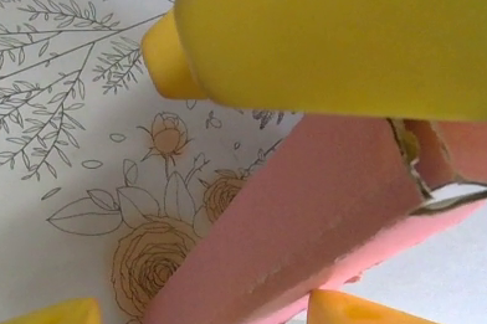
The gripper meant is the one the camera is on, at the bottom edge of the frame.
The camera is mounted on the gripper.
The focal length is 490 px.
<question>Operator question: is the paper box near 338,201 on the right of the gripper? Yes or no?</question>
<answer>yes</answer>
